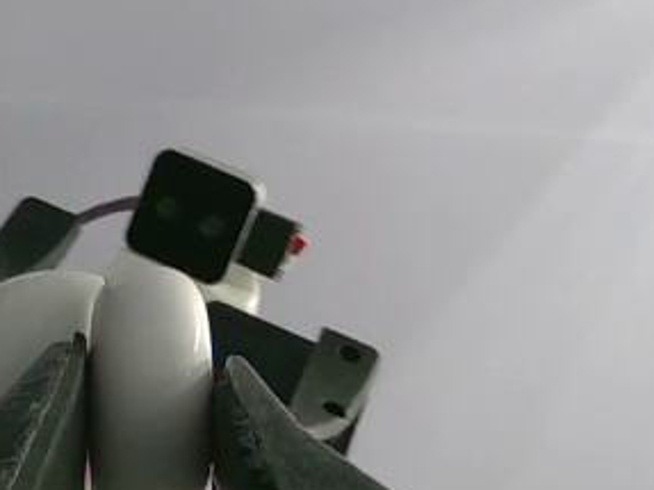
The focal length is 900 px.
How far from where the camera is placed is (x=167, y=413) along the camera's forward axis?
130mm

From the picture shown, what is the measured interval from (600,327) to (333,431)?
693 millimetres

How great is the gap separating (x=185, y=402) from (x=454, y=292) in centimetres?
74.3

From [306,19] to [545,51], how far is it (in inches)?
9.51

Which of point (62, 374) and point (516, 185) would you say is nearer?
point (62, 374)

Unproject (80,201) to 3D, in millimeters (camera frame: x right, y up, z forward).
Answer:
(-216, 38, 767)

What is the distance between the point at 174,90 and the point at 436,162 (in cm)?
25.6

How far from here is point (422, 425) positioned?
0.840m

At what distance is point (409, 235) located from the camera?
0.856 meters

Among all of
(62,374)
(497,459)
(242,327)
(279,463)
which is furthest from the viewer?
(497,459)

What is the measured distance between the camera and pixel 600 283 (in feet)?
2.974

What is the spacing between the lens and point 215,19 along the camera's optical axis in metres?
0.826

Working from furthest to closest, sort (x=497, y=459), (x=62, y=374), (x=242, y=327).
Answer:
(x=497, y=459), (x=242, y=327), (x=62, y=374)

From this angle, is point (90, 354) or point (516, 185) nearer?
point (90, 354)

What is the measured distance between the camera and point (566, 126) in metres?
0.919

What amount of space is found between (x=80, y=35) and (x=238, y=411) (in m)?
0.736

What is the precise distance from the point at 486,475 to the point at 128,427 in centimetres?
76.6

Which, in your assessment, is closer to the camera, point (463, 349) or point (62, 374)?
point (62, 374)

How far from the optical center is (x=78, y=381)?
12.4 cm

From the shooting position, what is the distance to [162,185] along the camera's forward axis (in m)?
0.323

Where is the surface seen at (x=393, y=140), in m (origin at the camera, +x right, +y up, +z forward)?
(0.059, 0.098, 0.864)

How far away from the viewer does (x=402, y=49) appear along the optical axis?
879 millimetres

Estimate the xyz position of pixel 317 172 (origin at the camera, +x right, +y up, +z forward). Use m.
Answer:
(-0.010, 0.067, 0.838)
